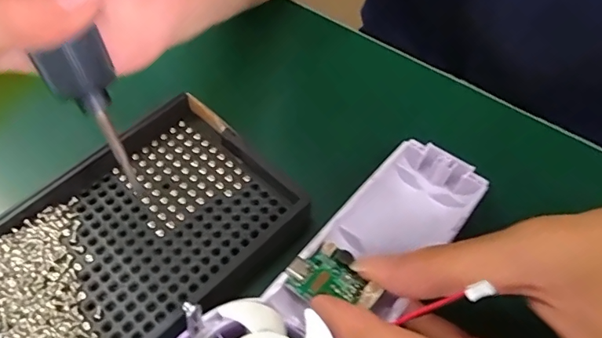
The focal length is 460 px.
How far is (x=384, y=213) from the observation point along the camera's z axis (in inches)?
8.55

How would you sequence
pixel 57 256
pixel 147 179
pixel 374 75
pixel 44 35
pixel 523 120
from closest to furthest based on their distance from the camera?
pixel 44 35, pixel 57 256, pixel 147 179, pixel 523 120, pixel 374 75

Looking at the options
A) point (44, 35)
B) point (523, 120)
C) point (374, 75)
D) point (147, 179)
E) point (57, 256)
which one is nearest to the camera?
point (44, 35)

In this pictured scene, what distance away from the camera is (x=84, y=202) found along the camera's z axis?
0.655ft

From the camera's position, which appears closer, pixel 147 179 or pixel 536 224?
pixel 536 224

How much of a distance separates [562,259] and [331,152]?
0.193 meters

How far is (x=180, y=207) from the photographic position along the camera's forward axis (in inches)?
7.94

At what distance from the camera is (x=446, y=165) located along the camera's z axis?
228 millimetres

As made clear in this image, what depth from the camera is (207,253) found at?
191mm

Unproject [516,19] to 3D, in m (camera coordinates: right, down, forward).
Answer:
(0.123, -0.085, 0.296)

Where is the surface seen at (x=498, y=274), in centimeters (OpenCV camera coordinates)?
(6.1, 3.4, 15.0)

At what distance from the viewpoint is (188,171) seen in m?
0.214

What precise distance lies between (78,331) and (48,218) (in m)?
0.056

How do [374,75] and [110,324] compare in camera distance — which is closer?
[110,324]

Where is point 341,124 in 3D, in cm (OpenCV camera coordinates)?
(2.6, -3.0, 32.6)

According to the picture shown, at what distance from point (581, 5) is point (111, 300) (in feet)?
0.920

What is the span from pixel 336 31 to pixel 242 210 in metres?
0.169

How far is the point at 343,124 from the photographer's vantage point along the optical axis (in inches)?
12.81

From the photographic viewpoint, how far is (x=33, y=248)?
7.15 inches

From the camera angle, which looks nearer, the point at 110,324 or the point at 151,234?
the point at 110,324

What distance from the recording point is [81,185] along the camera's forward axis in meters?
0.204

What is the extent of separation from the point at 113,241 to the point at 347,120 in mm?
187

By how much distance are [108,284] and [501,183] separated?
0.722 feet
